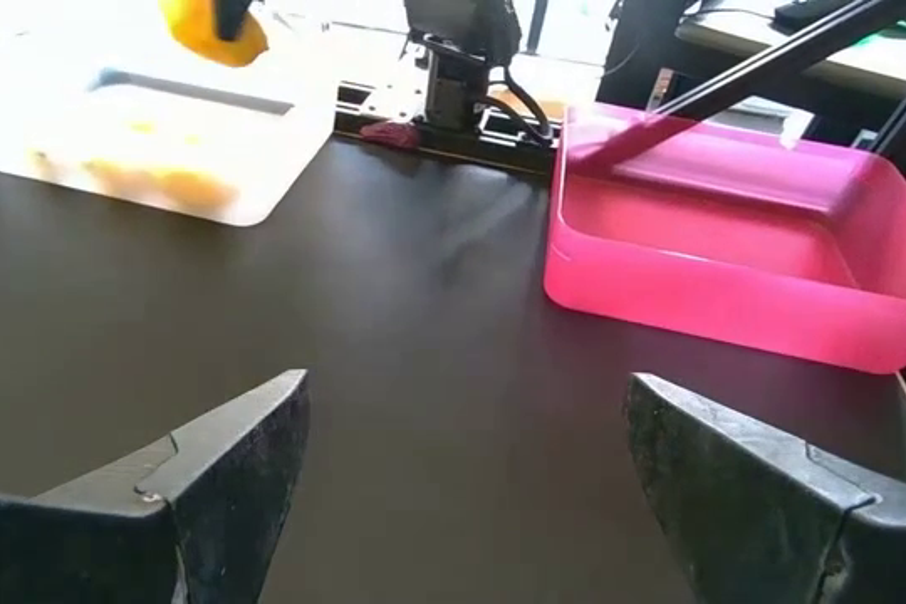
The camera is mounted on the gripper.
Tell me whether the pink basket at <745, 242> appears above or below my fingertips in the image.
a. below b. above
b. above

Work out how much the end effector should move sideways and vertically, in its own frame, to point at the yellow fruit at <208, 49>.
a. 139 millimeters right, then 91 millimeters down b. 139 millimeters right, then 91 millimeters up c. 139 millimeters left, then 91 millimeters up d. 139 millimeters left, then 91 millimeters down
c. 139 millimeters left, then 91 millimeters up

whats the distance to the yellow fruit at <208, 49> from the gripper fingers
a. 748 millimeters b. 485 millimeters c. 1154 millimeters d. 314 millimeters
d. 314 millimeters

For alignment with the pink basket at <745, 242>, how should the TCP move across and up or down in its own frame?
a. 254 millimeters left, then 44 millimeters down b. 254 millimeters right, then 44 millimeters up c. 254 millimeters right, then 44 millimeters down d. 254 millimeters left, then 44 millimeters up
c. 254 millimeters right, then 44 millimeters down

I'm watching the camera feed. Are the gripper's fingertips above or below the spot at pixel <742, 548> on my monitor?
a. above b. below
a. above

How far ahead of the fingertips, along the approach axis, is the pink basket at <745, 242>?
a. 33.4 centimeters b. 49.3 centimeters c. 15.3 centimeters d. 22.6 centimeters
a. 33.4 centimeters

